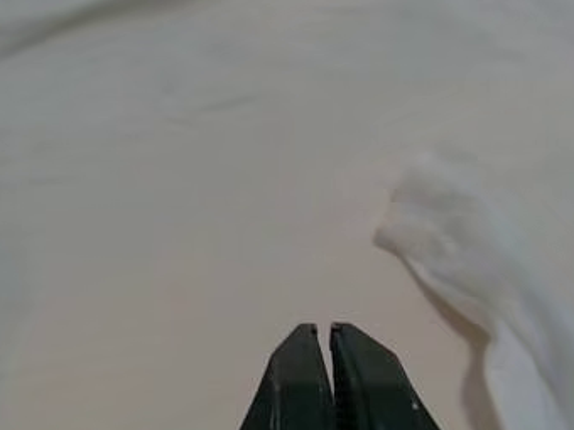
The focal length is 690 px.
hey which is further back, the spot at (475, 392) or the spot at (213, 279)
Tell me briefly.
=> The farther one is the spot at (213, 279).
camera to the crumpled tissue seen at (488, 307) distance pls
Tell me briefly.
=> Around 7.5 in.
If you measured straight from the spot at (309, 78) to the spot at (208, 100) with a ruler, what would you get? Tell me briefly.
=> approx 1.6 in
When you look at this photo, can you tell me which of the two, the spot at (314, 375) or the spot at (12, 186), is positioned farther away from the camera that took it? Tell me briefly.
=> My answer is the spot at (12, 186).
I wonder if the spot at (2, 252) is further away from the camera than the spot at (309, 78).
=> No.
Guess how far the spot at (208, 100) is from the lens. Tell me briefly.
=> The spot at (208, 100) sits about 10.8 in away.
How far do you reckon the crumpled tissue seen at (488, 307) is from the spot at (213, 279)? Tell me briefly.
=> Looks like 3.3 in.
